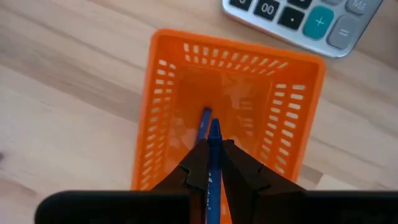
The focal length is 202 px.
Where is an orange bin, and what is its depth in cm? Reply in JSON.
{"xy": [160, 127], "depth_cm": 16.6}
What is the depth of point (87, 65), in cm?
18.8
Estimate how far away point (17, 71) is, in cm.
19.1
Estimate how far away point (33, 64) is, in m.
0.19
